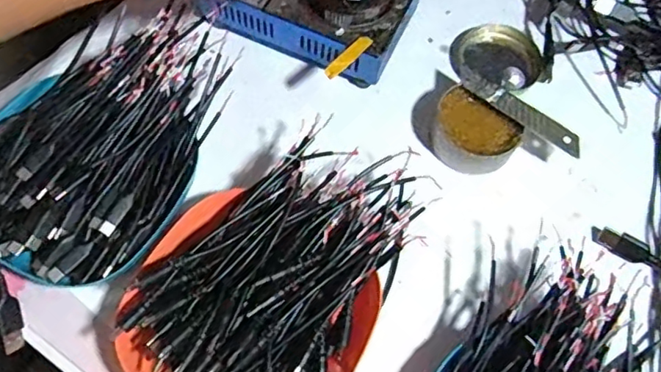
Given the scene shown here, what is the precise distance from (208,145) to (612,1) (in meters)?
0.342

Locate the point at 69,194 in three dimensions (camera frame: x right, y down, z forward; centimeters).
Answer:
(-16.0, 0.5, 35.8)

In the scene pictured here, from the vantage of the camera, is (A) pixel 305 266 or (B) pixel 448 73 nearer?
(A) pixel 305 266

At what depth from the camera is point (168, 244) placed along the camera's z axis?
0.360 meters

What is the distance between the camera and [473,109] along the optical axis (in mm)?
420

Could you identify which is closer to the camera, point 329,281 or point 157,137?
point 329,281

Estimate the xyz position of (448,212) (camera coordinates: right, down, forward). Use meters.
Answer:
(0.082, 0.018, 0.407)

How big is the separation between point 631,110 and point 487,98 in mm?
125

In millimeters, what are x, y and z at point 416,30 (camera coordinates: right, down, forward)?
(70, -127, 477)

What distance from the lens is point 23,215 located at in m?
0.359

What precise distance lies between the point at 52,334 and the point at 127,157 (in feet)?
0.383

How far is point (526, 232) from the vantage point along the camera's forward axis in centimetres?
40.7

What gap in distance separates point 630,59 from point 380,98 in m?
0.206

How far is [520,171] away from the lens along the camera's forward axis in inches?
16.87

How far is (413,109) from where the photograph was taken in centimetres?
44.9

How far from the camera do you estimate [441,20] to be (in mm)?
486

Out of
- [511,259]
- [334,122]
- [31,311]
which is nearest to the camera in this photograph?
[31,311]

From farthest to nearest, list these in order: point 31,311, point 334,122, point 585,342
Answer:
point 334,122
point 31,311
point 585,342

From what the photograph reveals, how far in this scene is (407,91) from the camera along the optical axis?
17.91 inches

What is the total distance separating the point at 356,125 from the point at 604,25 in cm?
21.9

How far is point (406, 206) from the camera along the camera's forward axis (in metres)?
0.370

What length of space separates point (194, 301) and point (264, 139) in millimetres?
141
